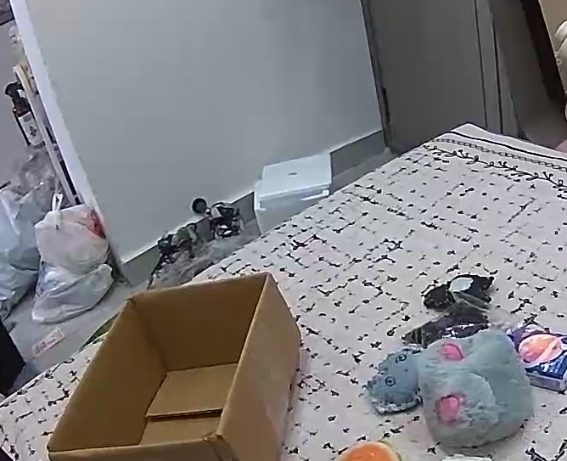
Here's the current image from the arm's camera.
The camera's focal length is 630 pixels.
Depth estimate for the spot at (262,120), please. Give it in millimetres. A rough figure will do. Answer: Relative to the camera, the spot at (262,120) sits at a depth of 1742 millimetres.
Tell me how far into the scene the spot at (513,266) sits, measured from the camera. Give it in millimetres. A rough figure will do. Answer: The camera sees the spot at (513,266) at a depth of 597 millimetres.
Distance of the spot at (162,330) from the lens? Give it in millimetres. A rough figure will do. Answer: Measured from the camera, the spot at (162,330) is 594 millimetres away.
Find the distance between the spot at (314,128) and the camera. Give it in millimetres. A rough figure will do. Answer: The z-distance from the camera to the spot at (314,128) is 1837 millimetres.
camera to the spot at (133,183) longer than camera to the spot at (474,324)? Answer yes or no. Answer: Yes.
